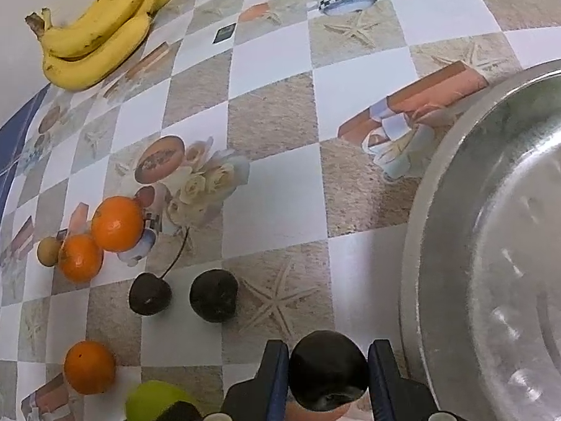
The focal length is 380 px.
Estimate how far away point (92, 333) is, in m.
0.245
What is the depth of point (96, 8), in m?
0.320
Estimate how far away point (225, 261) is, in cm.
21.8
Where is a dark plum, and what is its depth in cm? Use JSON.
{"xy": [328, 371], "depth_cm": 11.5}
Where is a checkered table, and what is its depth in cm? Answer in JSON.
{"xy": [357, 88], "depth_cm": 22.0}
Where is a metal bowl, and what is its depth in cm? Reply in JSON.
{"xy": [424, 224], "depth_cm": 15.0}
